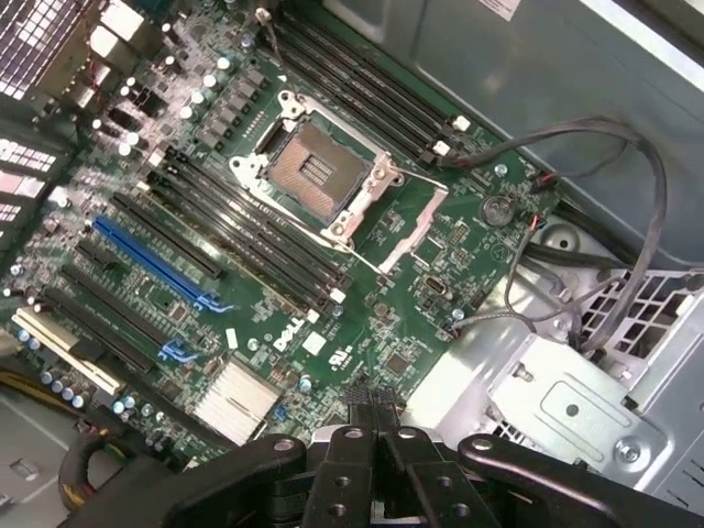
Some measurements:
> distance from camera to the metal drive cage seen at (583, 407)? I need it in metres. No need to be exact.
0.21
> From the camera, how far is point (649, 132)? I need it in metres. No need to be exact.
0.19
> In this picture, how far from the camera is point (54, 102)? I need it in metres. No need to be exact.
0.27
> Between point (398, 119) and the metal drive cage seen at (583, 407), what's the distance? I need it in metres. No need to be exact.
0.20
